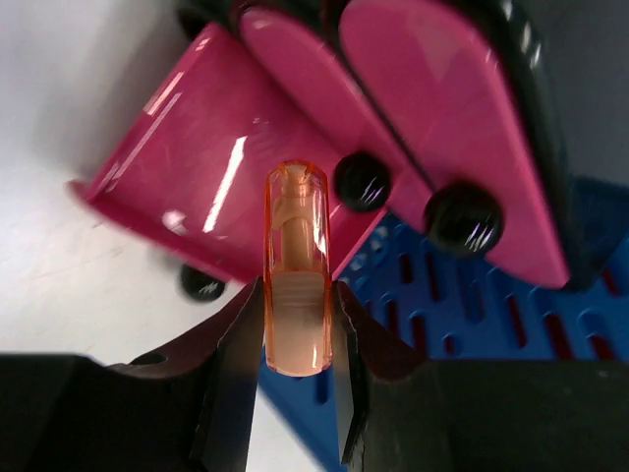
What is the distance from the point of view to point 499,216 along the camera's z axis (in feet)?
0.458

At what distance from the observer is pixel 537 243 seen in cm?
14.9

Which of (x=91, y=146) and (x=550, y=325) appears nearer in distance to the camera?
(x=91, y=146)

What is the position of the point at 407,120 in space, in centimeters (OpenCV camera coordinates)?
(3.2, -4.2, 13.2)

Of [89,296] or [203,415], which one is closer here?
[203,415]

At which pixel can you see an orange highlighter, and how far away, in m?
(296,285), 0.138 m

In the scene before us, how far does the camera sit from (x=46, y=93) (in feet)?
0.579

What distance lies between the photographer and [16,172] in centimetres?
18.0

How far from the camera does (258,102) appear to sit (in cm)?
22.5

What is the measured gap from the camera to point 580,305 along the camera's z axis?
0.211 m

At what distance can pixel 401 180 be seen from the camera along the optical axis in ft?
0.613

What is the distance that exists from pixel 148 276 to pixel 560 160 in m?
0.223

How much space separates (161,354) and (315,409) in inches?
8.74

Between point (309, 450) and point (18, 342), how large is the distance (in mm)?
188

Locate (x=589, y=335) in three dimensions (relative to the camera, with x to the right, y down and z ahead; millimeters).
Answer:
(147, 50, 204)

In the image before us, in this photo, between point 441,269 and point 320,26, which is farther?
point 441,269

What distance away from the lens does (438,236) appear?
14.5 centimetres

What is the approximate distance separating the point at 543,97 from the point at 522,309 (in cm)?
17.4
